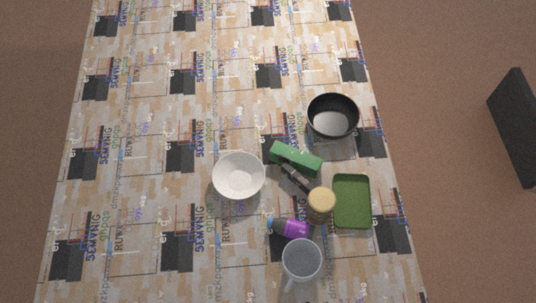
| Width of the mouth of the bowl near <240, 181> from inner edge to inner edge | 0.15 m |
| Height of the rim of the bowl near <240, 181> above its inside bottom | 0.04 m |
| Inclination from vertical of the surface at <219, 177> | 46° |
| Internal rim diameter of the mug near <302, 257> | 0.09 m |
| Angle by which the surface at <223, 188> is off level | 43° |
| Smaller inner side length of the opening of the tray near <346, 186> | 0.10 m |
